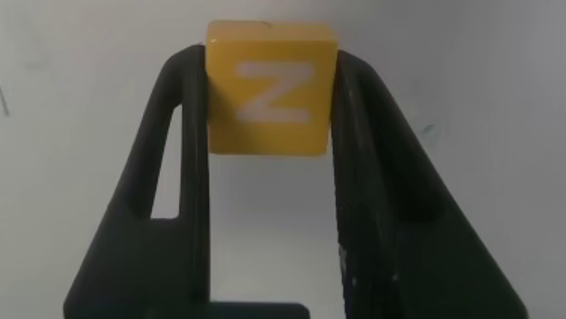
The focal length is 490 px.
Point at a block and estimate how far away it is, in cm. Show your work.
Pixel: (270, 59)
Opposite edges: (271, 23), (271, 154)
Apparent size = 154 − 23 = 131 px
True size ≈ 3.2 cm
Distance = focal length × true size ÷ apparent size = 490 × 3.2 ÷ 131 = 12.0 cm
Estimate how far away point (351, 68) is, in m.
0.111
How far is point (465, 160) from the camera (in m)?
0.181
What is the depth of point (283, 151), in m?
0.122
